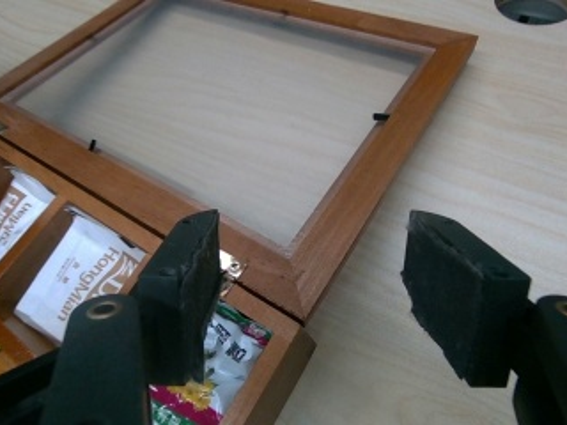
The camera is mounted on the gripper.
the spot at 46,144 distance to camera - 20 cm.
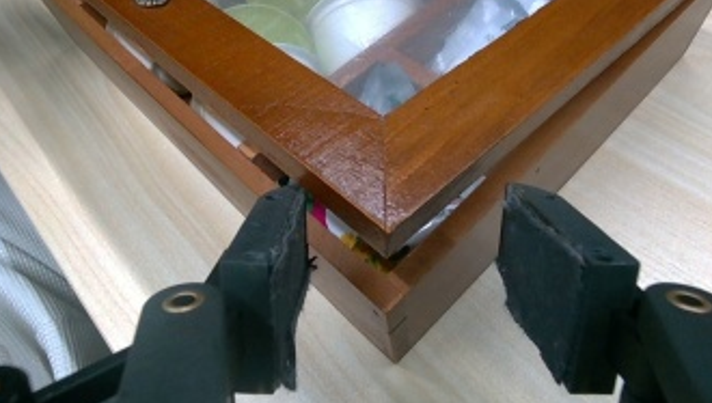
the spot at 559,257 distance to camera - 7 cm.
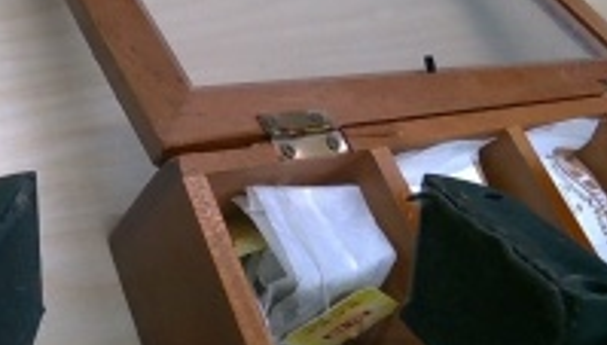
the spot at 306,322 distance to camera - 17 cm.
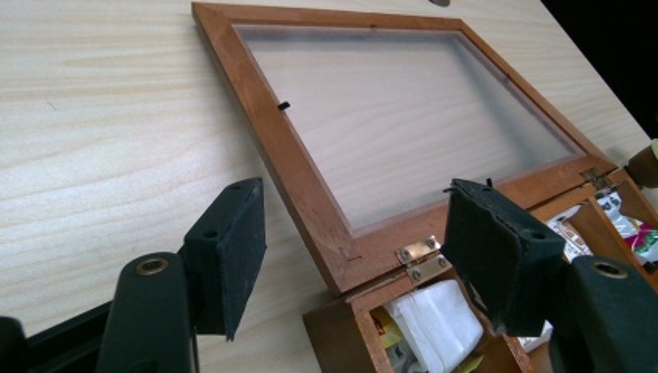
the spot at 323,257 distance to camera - 13 cm.
